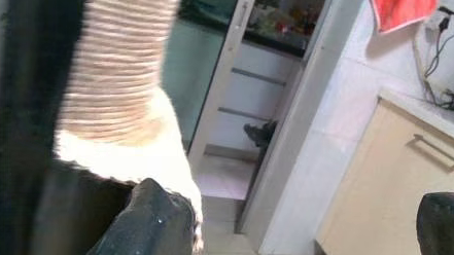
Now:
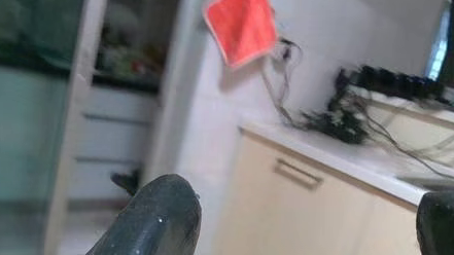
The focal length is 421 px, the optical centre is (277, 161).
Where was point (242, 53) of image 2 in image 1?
[397, 19]
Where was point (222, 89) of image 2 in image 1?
[369, 55]
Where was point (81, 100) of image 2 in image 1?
[233, 52]
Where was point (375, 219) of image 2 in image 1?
out of view
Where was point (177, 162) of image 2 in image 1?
[311, 123]
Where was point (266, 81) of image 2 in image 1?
[415, 51]
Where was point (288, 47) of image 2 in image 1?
[447, 17]
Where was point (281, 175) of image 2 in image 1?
[416, 151]
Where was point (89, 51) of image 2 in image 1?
[247, 6]
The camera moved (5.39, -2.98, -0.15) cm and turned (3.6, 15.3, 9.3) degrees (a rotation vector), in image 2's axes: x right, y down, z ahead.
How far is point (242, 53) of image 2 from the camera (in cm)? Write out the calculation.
Match in image 1: (397, 19)
Lens distortion: small
With the camera's turn undone = (397, 19) rotated by (-3.6, -15.3, -9.3) degrees = (260, 44)
Disparity in x = 260 - 242 = 18 px
Pixels from centre = 260 - 277 = -17 px
Depth = (focal length * move right - pixels from centre * move ahead) / disparity = (421 * 5.39 - (-17) * (-0.15)) / 18 = (2269.19 - 2.55) / 18 = 2266.64 / 18 = 125.9 cm
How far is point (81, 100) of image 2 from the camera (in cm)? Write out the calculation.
Match in image 1: (233, 52)
Lens distortion: small
With the camera's turn undone = (233, 52) rotated by (-3.6, -15.3, -9.3) degrees = (99, 92)
Disparity in x = 99 - 81 = 18 px
Pixels from centre = 99 - 277 = -178 px
Depth = (focal length * move right - pixels from centre * move ahead) / disparity = (421 * 5.39 - (-178) * (-0.15)) / 18 = (2269.19 - 26.7) / 18 = 2242.49 / 18 = 124.6 cm
